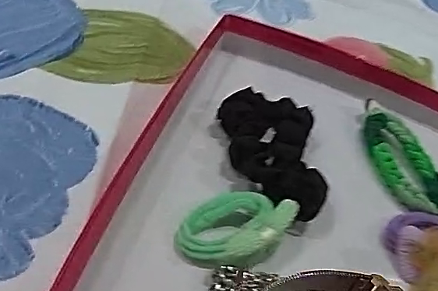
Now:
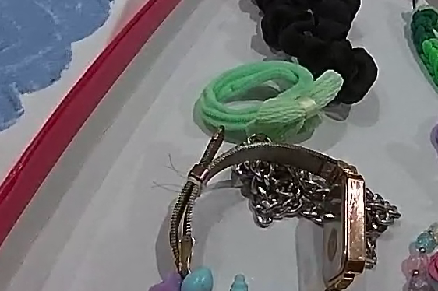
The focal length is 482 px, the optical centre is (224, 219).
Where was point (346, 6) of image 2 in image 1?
[301, 128]
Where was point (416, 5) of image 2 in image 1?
[368, 109]
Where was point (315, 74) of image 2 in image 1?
[274, 203]
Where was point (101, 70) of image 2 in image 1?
[96, 223]
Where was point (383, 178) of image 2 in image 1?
hidden
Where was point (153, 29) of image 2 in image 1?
[136, 173]
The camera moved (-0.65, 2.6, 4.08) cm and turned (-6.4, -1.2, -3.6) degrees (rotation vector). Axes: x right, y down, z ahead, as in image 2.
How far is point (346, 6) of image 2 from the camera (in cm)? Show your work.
In image 1: (301, 128)
Lens distortion: too large to triangulate
Depth by eye ≈ 20.9 cm
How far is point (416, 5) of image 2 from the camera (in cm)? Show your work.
In image 1: (368, 109)
Lens distortion: too large to triangulate
Depth by eye ≈ 24.2 cm
